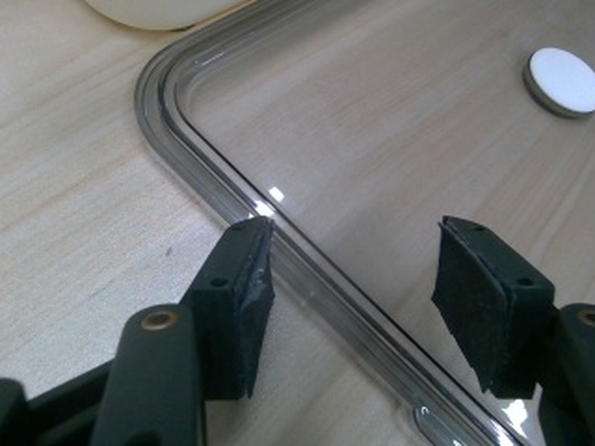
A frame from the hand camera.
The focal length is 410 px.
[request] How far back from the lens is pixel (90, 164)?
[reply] 11.7 cm.
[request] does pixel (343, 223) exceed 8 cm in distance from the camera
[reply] Yes.
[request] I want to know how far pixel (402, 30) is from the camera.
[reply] The depth is 16.8 cm.
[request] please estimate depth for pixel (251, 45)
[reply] It's 14.7 cm away.
